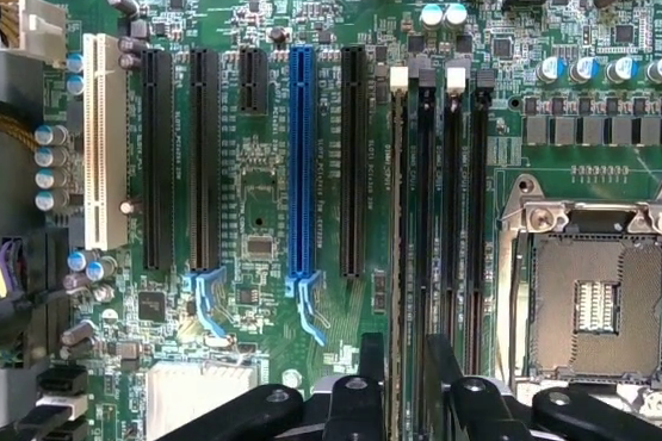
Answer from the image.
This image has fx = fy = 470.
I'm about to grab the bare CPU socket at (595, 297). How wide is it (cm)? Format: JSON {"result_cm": 5.0}
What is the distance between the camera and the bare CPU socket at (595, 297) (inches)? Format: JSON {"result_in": 7.2}
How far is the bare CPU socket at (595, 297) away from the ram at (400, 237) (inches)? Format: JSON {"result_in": 3.2}
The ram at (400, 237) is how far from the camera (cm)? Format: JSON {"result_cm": 18.4}
